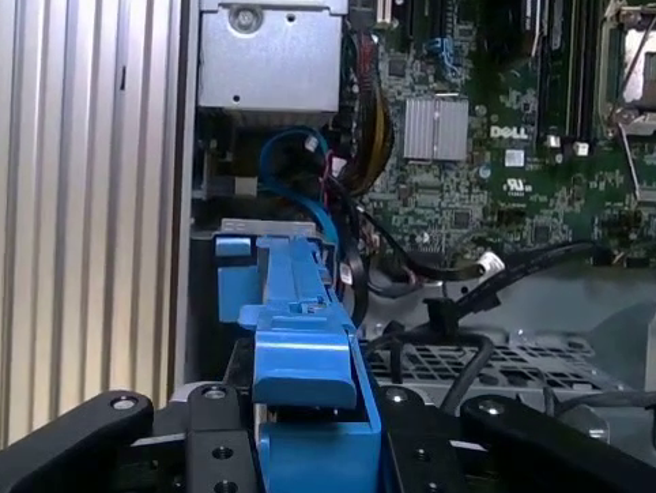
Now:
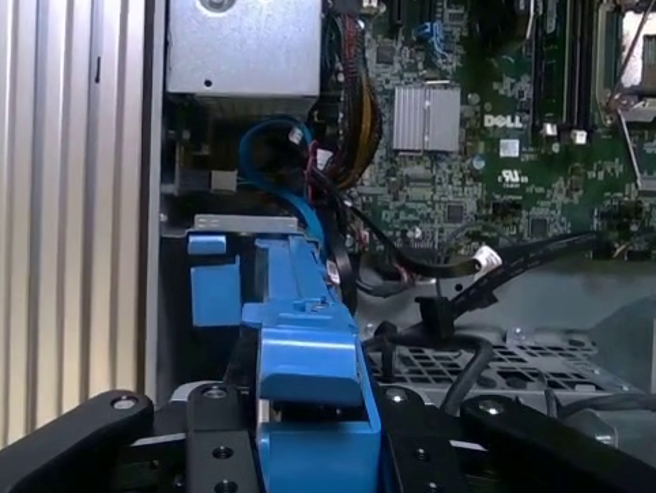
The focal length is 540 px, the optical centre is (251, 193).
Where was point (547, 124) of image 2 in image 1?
[551, 136]
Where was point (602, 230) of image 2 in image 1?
[602, 238]
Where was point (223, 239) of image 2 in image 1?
[248, 241]
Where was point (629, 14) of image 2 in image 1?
[631, 32]
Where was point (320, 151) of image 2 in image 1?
[335, 159]
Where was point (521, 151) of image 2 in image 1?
[526, 161]
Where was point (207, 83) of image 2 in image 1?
[235, 98]
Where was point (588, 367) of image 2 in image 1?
[586, 367]
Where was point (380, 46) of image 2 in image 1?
[392, 60]
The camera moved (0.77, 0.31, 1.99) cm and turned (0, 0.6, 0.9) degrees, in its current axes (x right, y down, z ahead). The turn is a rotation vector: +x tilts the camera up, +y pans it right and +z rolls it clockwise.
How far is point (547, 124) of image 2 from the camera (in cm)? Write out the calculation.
Match in image 1: (551, 136)
Lens distortion: small
Without the rotation = (551, 136) rotated by (0, -0.6, -0.9) degrees = (543, 132)
Parallax in y = 132 − 124 = 8 px, too small to triangulate
Depth by eye ≈ 34.3 cm
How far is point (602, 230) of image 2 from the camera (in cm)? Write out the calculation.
Match in image 1: (602, 238)
Lens distortion: small
Without the rotation = (602, 238) rotated by (0, -0.6, -0.9) degrees = (595, 232)
Parallax in x = 595 − 602 = -7 px, too small to triangulate
Depth by eye ≈ 36.6 cm
